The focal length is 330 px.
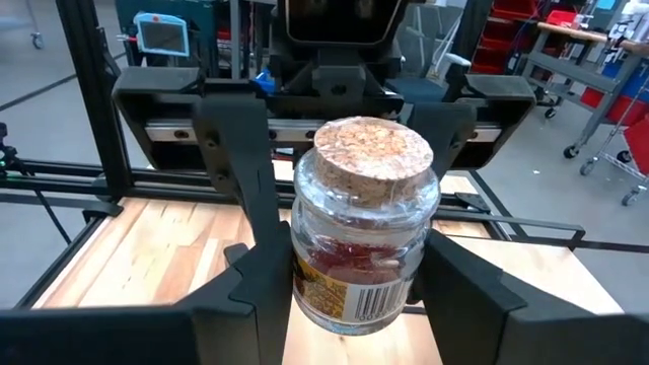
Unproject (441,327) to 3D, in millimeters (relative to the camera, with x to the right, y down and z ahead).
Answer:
(30, 37, 85)

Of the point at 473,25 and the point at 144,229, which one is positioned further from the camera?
the point at 473,25

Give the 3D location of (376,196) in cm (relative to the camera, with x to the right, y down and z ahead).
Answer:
(1.2, 0.3, 7.7)

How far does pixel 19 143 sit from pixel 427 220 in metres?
2.910

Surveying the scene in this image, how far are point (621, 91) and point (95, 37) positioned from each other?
3578 mm

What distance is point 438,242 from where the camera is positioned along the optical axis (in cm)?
9.2

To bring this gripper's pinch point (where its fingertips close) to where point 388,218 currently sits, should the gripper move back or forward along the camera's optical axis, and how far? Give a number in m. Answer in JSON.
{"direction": "back", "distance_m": 0.032}

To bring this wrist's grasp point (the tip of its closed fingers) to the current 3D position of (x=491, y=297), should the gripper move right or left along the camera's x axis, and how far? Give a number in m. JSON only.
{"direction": "right", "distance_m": 0.022}

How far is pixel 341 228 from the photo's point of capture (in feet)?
0.262

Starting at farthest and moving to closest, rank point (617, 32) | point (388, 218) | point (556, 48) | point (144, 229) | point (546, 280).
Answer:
point (556, 48) > point (617, 32) > point (144, 229) > point (546, 280) > point (388, 218)

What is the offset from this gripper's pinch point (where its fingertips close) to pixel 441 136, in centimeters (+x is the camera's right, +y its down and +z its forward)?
(3.9, -3.9, 3.1)

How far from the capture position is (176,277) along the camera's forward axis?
48.8 centimetres

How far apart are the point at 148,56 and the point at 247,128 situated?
264.6 centimetres

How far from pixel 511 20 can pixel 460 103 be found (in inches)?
182.09

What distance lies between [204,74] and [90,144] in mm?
2611

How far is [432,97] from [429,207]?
2639 mm

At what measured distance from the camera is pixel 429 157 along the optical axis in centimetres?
8.2

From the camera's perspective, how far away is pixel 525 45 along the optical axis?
3.917m

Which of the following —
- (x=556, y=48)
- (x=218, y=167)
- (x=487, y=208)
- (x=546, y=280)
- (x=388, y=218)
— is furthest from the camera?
(x=556, y=48)

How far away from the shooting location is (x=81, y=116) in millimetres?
2545

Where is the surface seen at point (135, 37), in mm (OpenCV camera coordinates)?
(-1287, -1001, 2196)

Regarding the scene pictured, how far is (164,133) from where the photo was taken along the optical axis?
148 millimetres

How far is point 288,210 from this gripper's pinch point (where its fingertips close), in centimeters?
55.7

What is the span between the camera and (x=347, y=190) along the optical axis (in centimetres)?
7.8

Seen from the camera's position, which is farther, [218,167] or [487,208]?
[487,208]

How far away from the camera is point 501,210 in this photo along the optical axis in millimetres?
2177

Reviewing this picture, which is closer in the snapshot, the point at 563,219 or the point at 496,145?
the point at 496,145
